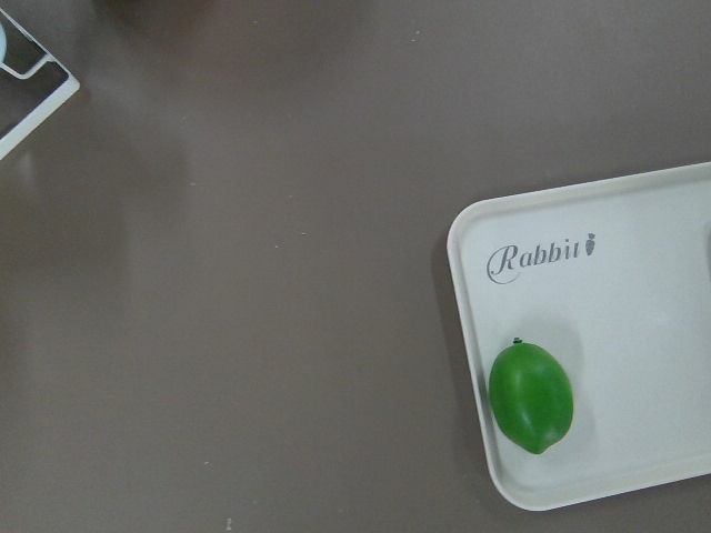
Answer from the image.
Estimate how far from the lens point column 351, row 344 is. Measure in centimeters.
37.0 centimetres

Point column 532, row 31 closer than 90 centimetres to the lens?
yep

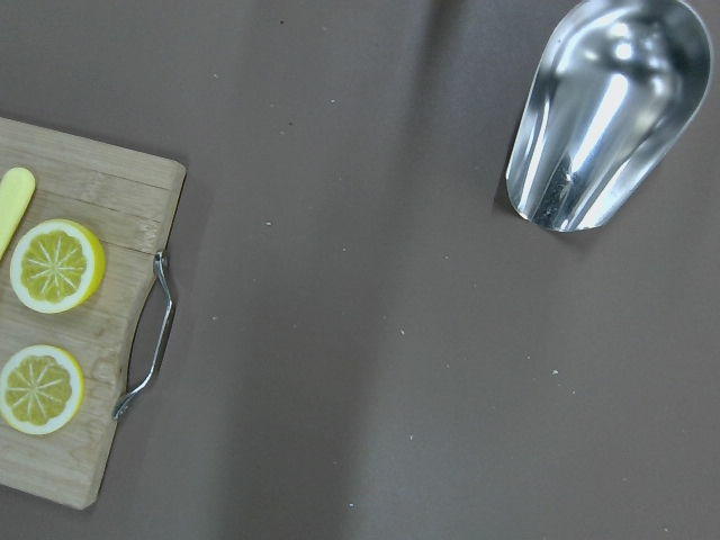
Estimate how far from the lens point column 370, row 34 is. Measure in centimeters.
36.2 centimetres

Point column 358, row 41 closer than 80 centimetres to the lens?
yep

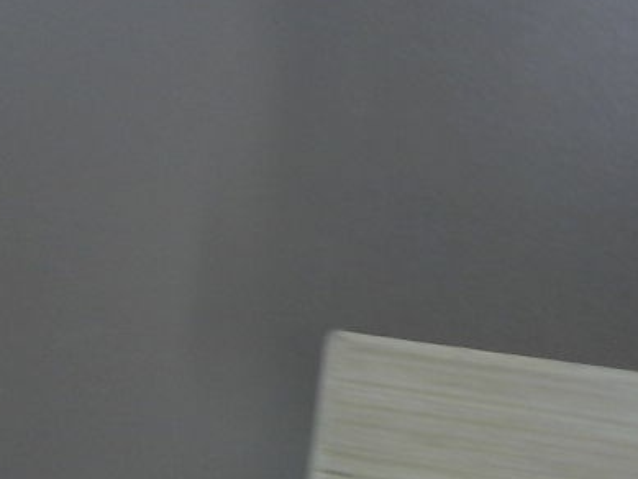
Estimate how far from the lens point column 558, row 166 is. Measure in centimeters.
24.0 centimetres

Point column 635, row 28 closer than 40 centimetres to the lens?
yep

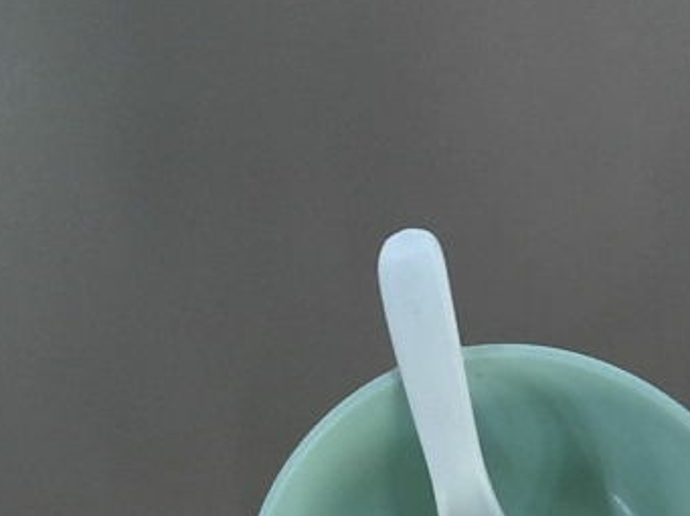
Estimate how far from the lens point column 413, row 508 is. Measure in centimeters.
26.4 centimetres

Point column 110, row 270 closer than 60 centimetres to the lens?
yep

